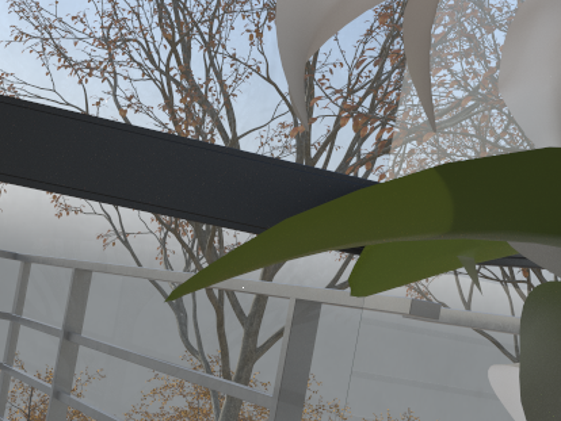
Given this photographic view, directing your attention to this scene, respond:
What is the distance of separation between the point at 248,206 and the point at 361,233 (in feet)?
3.97

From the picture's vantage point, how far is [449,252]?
1.22 feet

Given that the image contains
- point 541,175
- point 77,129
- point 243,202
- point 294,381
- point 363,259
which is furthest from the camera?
point 294,381

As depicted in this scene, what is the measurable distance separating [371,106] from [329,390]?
19764mm

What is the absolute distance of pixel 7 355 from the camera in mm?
7360

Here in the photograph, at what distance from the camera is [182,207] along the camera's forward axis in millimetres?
1392

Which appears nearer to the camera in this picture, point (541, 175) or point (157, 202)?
point (541, 175)

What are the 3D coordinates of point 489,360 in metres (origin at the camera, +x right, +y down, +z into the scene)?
(0.64, 0.47, 3.77)

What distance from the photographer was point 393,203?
213 millimetres

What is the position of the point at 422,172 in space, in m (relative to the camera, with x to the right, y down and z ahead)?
(0.02, -0.01, 0.21)

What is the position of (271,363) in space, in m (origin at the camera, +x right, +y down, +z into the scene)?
(-0.03, 0.53, 4.17)

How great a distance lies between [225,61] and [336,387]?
120 cm

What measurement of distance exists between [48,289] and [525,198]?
3627 millimetres

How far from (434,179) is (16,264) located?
3681 millimetres

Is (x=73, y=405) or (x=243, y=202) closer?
(x=243, y=202)

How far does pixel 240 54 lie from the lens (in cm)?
417

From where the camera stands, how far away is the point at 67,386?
6964 millimetres

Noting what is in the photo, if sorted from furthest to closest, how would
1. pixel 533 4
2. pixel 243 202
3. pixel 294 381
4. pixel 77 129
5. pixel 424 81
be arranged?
pixel 294 381 → pixel 243 202 → pixel 77 129 → pixel 533 4 → pixel 424 81

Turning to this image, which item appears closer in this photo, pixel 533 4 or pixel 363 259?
pixel 533 4

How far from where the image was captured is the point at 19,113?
131 centimetres

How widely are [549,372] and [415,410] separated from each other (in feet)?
12.1

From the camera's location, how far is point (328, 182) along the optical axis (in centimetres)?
148

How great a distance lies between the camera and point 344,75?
433 cm
